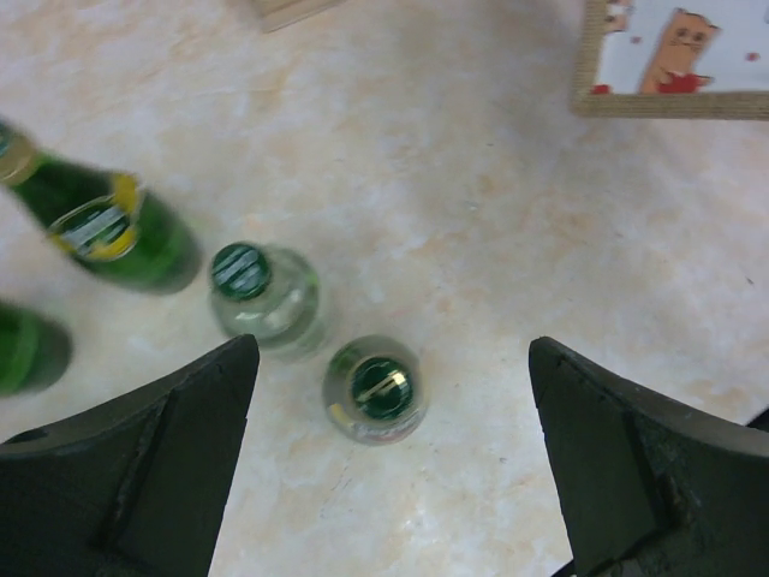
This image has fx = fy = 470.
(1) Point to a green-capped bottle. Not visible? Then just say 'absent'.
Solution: column 374, row 392
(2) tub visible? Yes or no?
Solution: no
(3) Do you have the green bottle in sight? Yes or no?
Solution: yes
